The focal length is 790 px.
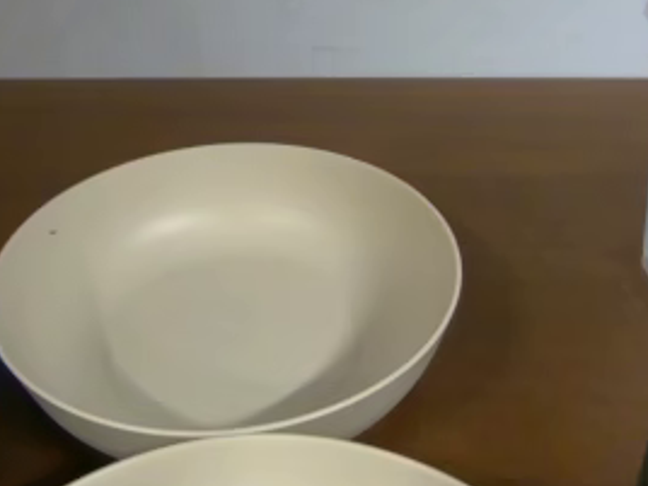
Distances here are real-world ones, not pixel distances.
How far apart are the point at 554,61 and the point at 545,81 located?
17mm

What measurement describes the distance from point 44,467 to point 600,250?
0.963 feet

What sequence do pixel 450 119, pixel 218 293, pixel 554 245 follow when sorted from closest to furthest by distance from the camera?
1. pixel 218 293
2. pixel 554 245
3. pixel 450 119

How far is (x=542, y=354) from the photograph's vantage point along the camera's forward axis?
1.187 ft

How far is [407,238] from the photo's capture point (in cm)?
37.2

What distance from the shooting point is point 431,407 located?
1.104 ft

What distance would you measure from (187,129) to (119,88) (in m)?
0.10

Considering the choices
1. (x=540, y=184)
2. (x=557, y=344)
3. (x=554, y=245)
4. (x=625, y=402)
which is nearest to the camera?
(x=625, y=402)

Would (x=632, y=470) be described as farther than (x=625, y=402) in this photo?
No

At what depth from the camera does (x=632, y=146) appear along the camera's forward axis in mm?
520

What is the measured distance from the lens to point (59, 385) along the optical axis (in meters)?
0.31

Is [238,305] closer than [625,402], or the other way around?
[625,402]

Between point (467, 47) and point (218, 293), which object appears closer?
point (218, 293)

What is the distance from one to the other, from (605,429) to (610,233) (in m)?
0.15

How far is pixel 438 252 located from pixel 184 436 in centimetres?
14.5

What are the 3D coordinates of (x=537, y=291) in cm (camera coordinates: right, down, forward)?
(10.5, 2.3, 39.8)

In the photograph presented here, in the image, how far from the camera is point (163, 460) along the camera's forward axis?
250 mm

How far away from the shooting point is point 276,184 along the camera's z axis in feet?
1.39

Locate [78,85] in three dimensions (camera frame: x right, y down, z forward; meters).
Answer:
(-0.200, -0.128, 0.619)

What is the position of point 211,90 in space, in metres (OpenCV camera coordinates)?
(-0.089, -0.121, 0.609)

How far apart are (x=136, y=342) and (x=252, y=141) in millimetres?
211

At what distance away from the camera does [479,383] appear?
34.7 centimetres

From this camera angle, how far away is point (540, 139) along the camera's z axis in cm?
52.9
